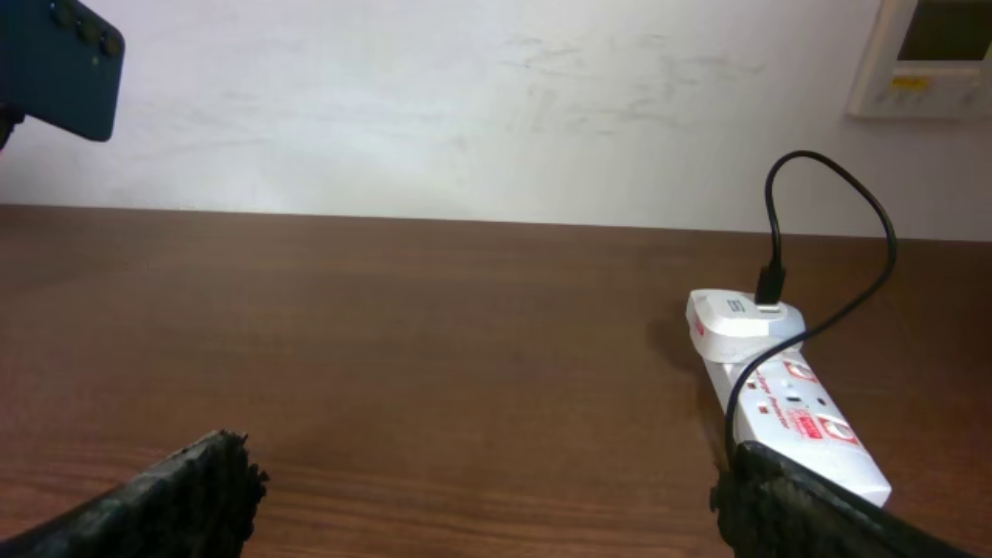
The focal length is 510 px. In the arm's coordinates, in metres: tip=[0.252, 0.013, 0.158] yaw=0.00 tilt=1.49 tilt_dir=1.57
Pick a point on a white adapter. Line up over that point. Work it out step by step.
White adapter: pixel (744, 320)
Going straight down, the gripper lands: below the image
Gap right in the image ≈ 0.170 m
Gap up in the image ≈ 0.219 m
Image right, in the arm's axes = (cos(yaw), sin(yaw)) = (cos(0.00), sin(0.00)) = (1.000, 0.000)
Image up, in the arm's axes = (-sin(yaw), cos(yaw)) = (0.000, 1.000)
Move = gap right · image right + gap up · image up = 0.170 · (1.000, 0.000) + 0.219 · (0.000, 1.000) = (0.170, 0.219) m
Goal = tip + move = (0.252, 0.013) + (0.170, 0.219) = (0.422, 0.232) m
Distance to move = √(0.170² + 0.219²) = 0.277 m
Already lined up (within 0.02 m)? 0.277 ≥ 0.02, so no
